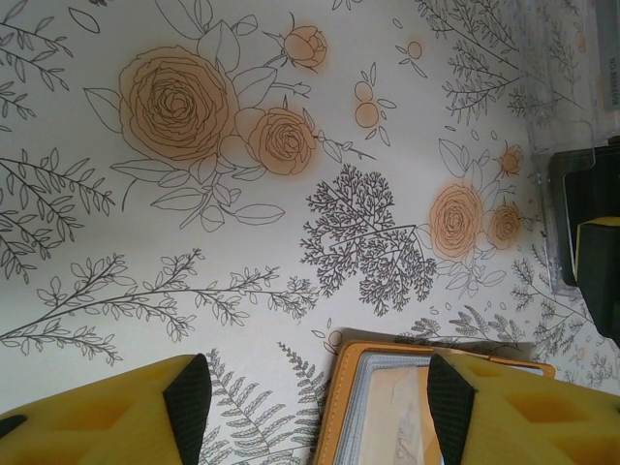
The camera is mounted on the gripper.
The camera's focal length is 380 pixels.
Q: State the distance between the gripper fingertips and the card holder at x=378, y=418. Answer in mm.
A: Around 102mm.
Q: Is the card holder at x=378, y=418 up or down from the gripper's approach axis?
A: Down.
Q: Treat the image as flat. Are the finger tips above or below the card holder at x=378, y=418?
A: Above.
